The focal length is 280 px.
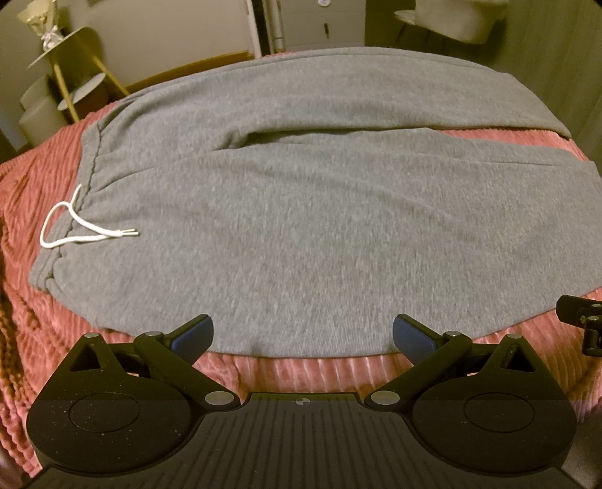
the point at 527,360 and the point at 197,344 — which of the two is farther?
the point at 197,344

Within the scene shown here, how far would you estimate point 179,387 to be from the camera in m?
0.064

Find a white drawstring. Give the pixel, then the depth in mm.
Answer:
[75, 225], 253 mm

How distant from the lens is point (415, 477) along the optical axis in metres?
0.036

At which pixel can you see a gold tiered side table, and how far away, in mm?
(88, 90), 1177 mm

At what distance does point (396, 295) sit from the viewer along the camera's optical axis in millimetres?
195

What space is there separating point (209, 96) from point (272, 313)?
36.1 centimetres

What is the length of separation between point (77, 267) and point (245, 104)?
0.293 meters

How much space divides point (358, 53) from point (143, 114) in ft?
1.136

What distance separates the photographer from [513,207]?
0.735 ft

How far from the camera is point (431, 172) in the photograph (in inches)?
9.87

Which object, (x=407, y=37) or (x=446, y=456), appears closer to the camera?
(x=446, y=456)

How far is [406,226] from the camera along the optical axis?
22.7 centimetres

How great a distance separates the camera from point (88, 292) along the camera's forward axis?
209 mm

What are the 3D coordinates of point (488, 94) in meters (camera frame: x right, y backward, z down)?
(0.254, -0.282, -0.216)

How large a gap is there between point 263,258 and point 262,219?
38 mm

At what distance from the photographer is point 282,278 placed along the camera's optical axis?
212mm

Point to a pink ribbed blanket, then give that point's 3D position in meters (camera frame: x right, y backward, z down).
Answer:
[297,372], at (-0.005, -0.179, 0.082)

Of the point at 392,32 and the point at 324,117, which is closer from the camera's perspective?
the point at 324,117

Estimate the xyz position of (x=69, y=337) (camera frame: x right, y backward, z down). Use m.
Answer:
(-0.233, -0.196, 0.086)
